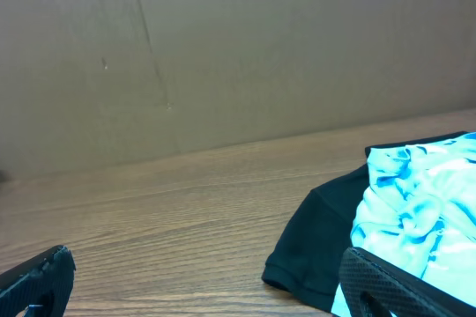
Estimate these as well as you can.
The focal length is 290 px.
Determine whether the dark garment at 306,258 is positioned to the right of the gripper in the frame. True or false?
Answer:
true
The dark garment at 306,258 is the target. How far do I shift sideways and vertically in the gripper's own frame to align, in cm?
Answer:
right 10.6 centimeters, then down 15.4 centimeters
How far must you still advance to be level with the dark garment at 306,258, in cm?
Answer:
~16.1 centimeters
